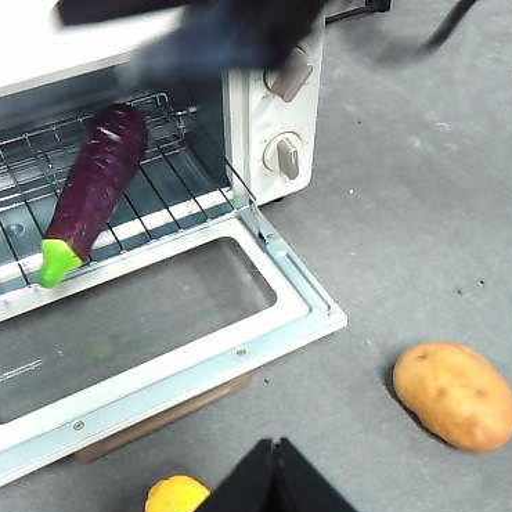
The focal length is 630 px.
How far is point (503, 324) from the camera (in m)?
0.531
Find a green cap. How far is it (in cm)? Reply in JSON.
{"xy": [58, 256], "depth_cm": 42.8}
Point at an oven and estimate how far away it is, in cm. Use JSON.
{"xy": [190, 294], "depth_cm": 54.3}
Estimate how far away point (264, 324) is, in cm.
47.0
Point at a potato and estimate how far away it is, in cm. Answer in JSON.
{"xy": [446, 381], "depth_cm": 43.3}
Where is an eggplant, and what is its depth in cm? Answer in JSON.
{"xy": [107, 162], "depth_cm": 47.8}
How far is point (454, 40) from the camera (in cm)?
77.4
